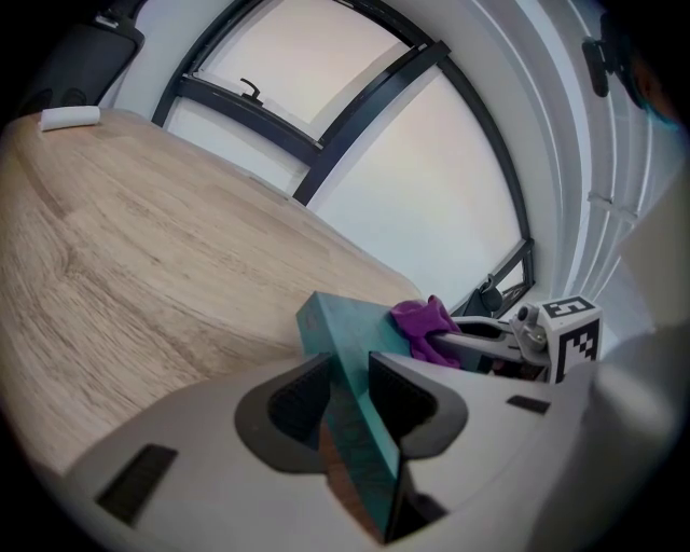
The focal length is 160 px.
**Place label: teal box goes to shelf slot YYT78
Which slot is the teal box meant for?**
Shelf slot YYT78

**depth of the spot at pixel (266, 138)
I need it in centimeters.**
about 52.6 centimeters

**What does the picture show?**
A fisheye view from a gripper with dark-padded fingers at a teal box-like object, with a purple cloth beside it, a wooden surface and windows behind.

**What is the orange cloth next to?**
The cloth is purple, and it's next to the teal object.

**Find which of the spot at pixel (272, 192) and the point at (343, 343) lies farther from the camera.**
the spot at pixel (272, 192)

